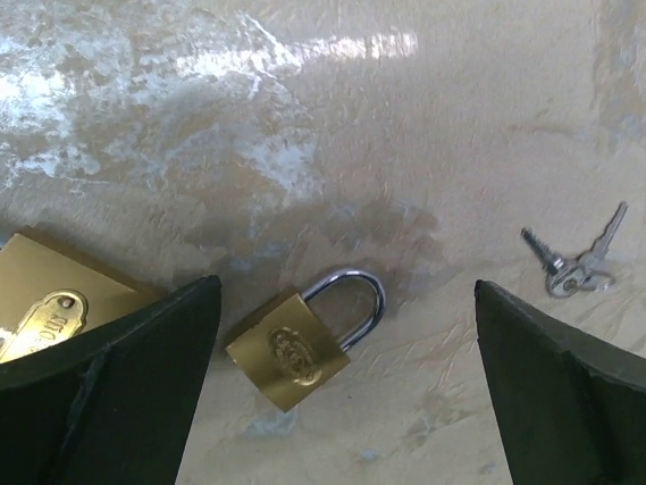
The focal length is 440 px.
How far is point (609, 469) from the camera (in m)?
0.07
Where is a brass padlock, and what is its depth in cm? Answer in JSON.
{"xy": [286, 349], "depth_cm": 15.6}
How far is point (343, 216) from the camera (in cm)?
16.4
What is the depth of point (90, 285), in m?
0.13
